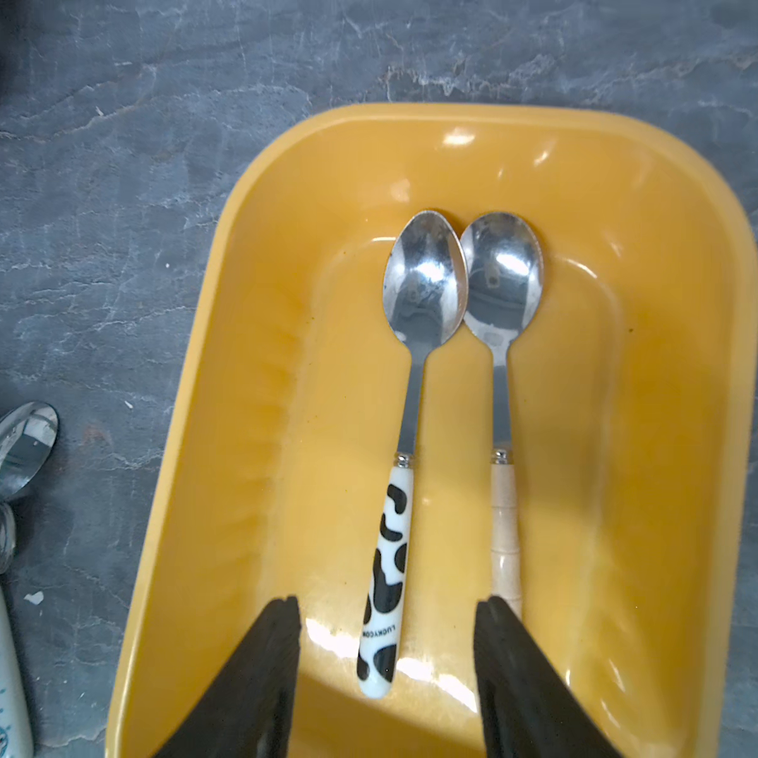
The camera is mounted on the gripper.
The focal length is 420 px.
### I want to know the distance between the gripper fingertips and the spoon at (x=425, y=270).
About 4.8 in.

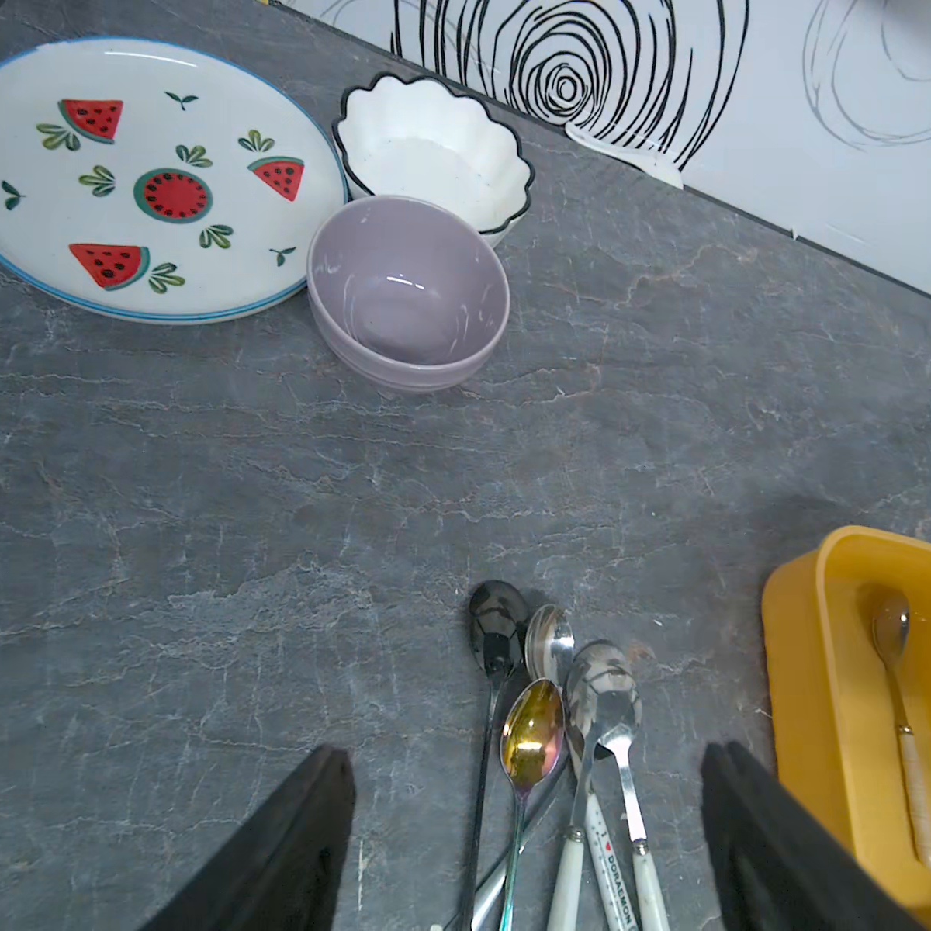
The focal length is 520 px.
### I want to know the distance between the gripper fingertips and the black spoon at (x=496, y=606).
About 8.3 in.

